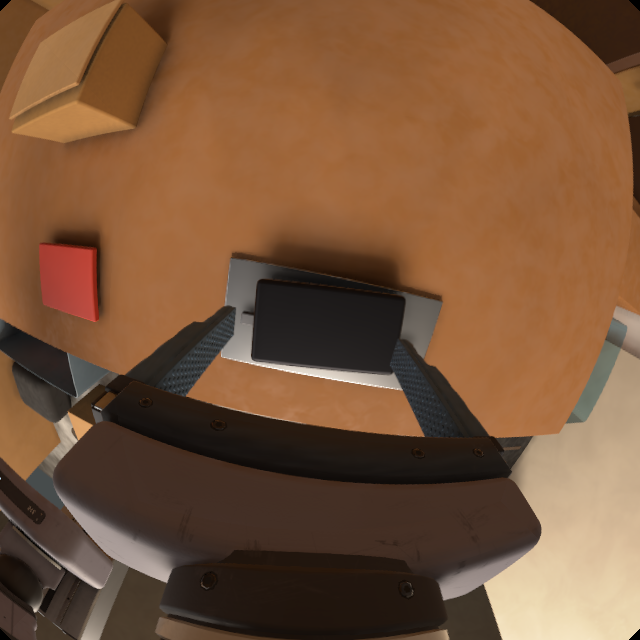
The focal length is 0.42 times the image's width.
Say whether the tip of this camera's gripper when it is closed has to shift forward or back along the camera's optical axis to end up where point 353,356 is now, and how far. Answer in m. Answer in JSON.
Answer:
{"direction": "forward", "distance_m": 0.073}

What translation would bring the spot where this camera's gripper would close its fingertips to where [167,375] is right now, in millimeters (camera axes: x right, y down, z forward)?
(-62, 10, -108)

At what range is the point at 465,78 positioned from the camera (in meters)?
0.214

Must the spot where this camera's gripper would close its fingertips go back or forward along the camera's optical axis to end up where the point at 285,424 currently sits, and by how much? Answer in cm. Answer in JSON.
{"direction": "back", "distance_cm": 13.4}

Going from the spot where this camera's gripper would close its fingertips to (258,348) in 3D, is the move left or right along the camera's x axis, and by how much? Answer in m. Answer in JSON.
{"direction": "left", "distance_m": 0.061}

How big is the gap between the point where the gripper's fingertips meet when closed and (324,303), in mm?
71

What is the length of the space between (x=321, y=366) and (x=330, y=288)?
3.25 inches

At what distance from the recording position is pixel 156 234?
284 millimetres

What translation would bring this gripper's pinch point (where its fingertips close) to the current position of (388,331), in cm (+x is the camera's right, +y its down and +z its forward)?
(7.6, -0.1, 7.0)

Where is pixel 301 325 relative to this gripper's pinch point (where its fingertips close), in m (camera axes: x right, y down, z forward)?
(-0.015, -0.008, 0.066)

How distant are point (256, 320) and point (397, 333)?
0.149 m

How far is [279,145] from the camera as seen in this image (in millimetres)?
255

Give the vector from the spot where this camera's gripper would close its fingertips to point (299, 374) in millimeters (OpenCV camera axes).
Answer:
(-23, 57, 133)

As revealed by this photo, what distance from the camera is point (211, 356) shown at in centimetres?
15.8

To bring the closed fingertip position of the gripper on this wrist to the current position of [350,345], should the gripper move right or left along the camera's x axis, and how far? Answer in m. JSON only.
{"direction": "right", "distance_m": 0.035}

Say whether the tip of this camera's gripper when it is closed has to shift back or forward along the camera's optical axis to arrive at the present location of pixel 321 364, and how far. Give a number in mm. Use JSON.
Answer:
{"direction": "forward", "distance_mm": 73}

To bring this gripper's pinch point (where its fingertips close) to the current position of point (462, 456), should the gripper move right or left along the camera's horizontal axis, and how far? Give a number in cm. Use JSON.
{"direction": "right", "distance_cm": 4.9}

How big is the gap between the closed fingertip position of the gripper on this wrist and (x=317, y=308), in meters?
0.069

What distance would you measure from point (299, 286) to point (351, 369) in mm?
104

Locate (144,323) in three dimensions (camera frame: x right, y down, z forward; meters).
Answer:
(-0.247, 0.005, 0.321)
